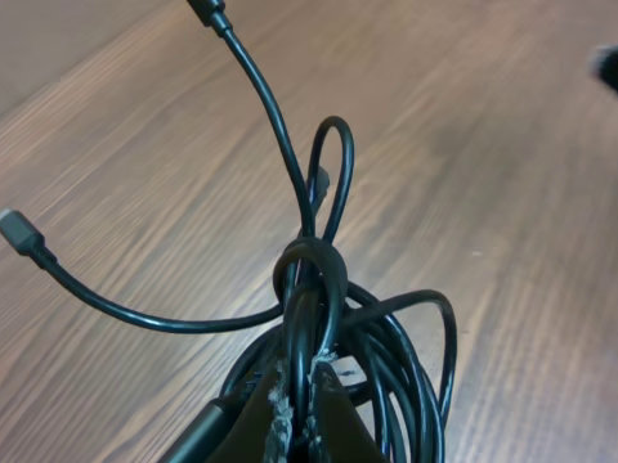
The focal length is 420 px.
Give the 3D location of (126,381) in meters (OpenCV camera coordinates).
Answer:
(-0.139, 0.114, 0.317)

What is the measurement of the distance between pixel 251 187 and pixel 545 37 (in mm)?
389

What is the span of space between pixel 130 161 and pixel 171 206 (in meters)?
0.079

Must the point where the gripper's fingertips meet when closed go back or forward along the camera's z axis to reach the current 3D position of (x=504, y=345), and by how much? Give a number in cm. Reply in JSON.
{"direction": "forward", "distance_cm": 21.8}

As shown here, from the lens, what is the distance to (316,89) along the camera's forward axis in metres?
0.465

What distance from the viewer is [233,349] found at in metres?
0.324

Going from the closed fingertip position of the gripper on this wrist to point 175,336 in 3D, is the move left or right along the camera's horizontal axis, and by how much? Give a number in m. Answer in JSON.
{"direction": "left", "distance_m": 0.105}

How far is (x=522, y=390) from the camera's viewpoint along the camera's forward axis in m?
0.296

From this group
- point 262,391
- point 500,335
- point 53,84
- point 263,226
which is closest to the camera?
point 262,391

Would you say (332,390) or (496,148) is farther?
(496,148)

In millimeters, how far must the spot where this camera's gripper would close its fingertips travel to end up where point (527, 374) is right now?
270

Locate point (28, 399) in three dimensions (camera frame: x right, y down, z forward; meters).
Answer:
(-0.213, 0.128, 0.314)

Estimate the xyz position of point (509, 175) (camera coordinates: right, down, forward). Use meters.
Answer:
(0.188, -0.052, 0.391)

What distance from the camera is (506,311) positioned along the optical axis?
0.326 meters

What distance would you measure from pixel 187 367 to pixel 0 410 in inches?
5.61

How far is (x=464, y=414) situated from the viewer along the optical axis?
0.290m

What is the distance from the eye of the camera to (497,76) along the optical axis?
0.459 meters

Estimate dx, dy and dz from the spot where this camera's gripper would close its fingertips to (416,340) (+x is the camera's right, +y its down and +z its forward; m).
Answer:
(0.083, 0.049, 0.224)

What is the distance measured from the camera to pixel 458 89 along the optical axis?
452mm

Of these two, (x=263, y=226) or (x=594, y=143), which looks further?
(x=594, y=143)

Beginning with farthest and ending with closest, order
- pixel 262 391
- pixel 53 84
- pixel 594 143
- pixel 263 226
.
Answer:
1. pixel 53 84
2. pixel 594 143
3. pixel 263 226
4. pixel 262 391

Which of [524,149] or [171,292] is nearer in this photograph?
[171,292]

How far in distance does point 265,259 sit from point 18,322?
213mm

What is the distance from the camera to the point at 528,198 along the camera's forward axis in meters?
0.376

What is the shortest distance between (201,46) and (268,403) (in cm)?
53.0

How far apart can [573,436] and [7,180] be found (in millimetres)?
545

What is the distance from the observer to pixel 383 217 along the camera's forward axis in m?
0.376
